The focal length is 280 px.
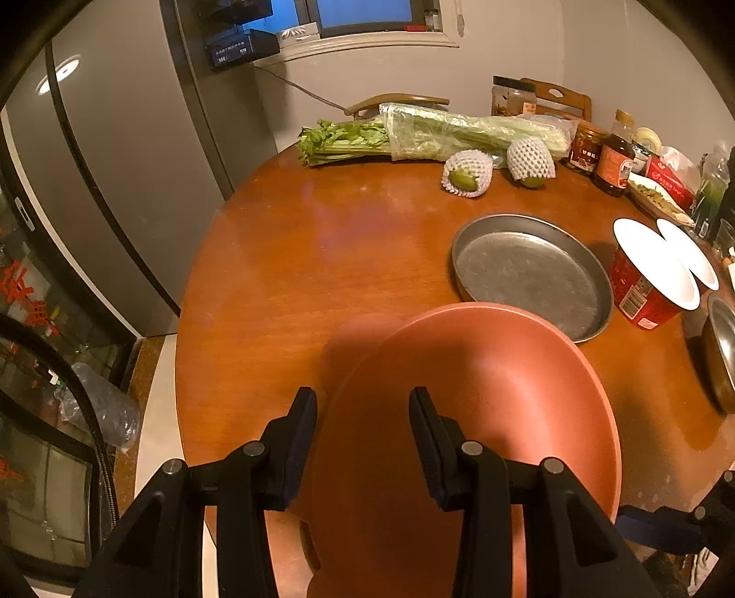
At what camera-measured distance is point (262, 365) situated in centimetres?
18.0

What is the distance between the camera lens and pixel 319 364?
176 millimetres

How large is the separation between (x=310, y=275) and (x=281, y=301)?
0.110 feet

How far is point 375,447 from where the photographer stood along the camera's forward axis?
0.112m

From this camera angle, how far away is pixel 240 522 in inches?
1.84

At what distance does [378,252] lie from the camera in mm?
236

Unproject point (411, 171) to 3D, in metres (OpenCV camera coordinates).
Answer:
(0.062, -0.199, 0.333)

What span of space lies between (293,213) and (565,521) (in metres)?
0.332

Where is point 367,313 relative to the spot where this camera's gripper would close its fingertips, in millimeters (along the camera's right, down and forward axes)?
(2, -41, 67)

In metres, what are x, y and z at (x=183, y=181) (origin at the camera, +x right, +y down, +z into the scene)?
(-0.520, -0.400, 0.612)

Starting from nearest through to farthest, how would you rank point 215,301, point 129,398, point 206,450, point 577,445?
1. point 577,445
2. point 206,450
3. point 215,301
4. point 129,398

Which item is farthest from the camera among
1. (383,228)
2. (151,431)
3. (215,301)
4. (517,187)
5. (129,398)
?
(129,398)

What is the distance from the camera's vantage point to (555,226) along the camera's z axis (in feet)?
0.666

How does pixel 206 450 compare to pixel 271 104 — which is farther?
pixel 271 104

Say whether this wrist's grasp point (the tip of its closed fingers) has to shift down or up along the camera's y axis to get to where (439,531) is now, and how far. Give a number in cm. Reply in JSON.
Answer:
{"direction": "down", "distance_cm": 6.0}

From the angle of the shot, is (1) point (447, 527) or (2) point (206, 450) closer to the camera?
(1) point (447, 527)

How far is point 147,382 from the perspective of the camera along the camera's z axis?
3.416ft

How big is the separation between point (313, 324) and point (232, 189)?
783 mm

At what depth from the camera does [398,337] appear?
12.4cm

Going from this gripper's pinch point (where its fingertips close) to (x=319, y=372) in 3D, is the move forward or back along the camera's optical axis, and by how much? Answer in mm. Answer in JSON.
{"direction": "forward", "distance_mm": 42}

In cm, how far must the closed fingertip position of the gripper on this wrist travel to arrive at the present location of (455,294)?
11.0

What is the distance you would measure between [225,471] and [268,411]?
0.330 ft

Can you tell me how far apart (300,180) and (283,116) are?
1.032 m

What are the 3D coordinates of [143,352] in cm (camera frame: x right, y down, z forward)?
(-118.4, 16.5, 115.7)

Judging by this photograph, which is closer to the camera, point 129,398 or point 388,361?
point 388,361

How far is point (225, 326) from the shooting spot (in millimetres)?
205

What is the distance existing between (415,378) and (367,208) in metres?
0.213
